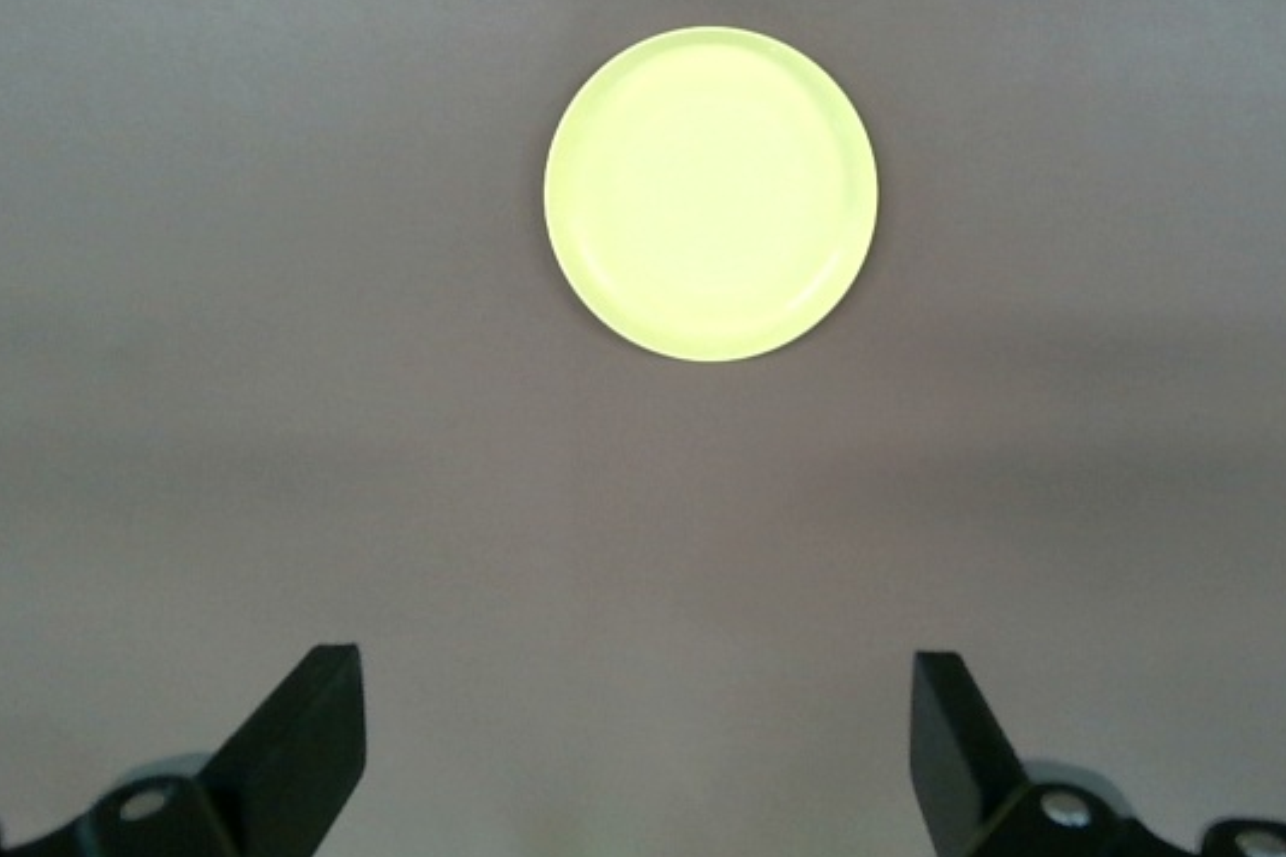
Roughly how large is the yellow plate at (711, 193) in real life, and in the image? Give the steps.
Actual span ≈ 18.6 cm
Edge pixels: (710, 27), (710, 359)
Span in the image = 359 − 27 = 332 px
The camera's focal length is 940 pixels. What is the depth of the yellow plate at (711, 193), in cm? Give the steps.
Depth = focal length × actual span / span in the image = 940 × 18.6 / 332 = 52.7 cm
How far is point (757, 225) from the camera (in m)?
0.53
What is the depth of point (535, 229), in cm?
54.1
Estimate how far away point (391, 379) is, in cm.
56.1
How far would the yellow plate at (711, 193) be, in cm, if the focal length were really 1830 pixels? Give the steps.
Depth = focal length × actual span / span in the image = 1830 × 18.6 / 332 = 102.5 cm
